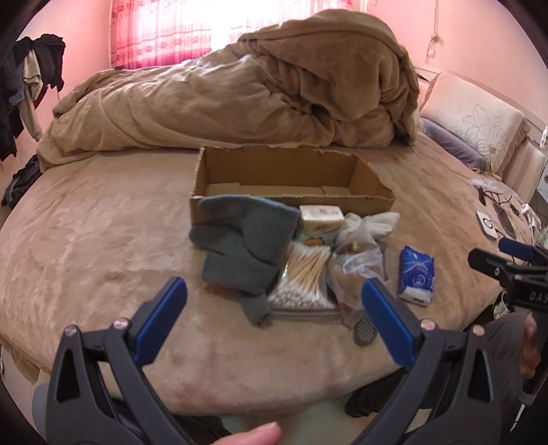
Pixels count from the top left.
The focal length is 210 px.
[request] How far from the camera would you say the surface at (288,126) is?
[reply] Somewhere near 44.4 centimetres.
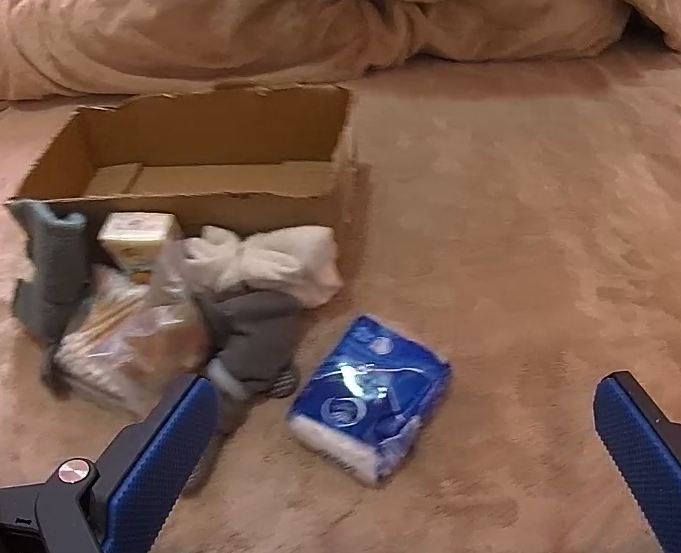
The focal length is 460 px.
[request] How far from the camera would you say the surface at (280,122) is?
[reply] Somewhere near 33.7 centimetres.
